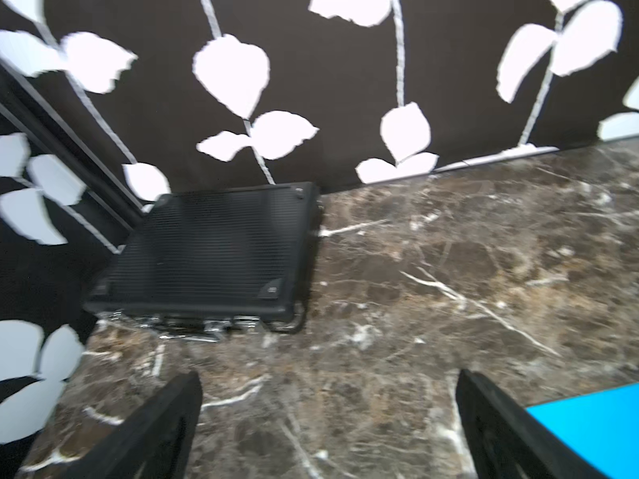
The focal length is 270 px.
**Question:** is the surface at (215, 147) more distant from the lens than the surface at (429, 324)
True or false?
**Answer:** true

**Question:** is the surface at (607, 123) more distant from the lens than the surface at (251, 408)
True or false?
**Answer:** true

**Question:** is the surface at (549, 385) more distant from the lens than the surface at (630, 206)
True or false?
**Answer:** false

